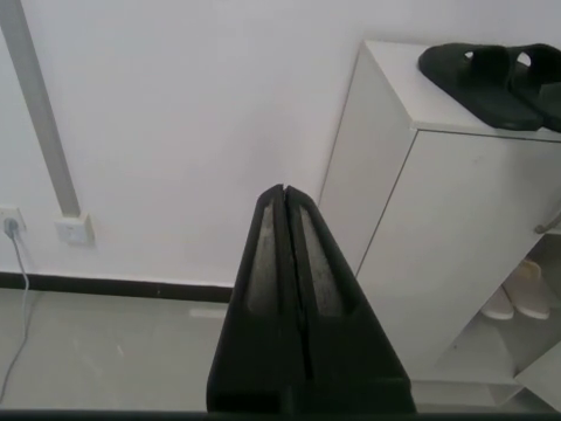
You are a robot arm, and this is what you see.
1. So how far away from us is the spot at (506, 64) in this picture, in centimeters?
40.9 cm
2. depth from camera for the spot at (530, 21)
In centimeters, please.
53.5 cm
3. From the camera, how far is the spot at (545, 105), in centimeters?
38.0 cm
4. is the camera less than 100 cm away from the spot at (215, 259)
Yes
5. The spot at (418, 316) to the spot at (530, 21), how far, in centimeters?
42.9 cm
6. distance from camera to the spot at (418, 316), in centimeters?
55.8 cm
